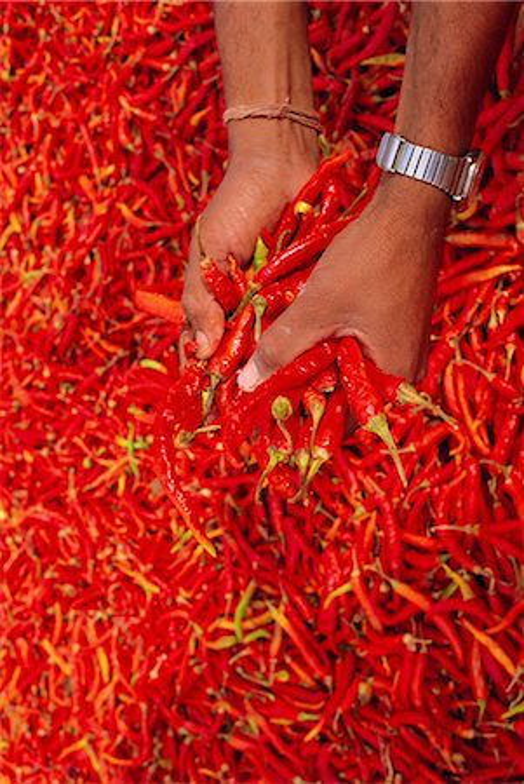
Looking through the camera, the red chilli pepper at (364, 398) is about 67 cm away.
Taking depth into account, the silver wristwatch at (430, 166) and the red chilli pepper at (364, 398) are 14 cm apart.
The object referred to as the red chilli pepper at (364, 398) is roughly 9 cm long.
